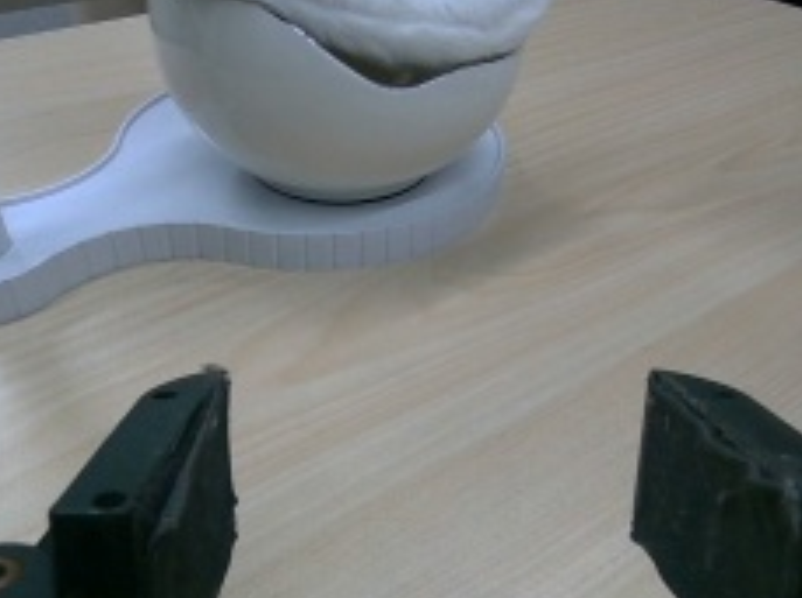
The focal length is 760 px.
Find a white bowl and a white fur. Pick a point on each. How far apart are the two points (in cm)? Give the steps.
White bowl: pixel (334, 134), depth ≈ 24.0 cm
White fur: pixel (408, 8), depth ≈ 22.5 cm
Difference across the image ≈ 4.0 cm
Depth difference = 24.0 − 22.5 = 1.5 cm
Distance = √(difference across the image² + depth difference²) = √(4.0² + 1.5²) = 4.3 cm
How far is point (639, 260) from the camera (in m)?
0.29
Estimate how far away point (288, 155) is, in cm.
25.1
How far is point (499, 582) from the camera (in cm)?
18.1
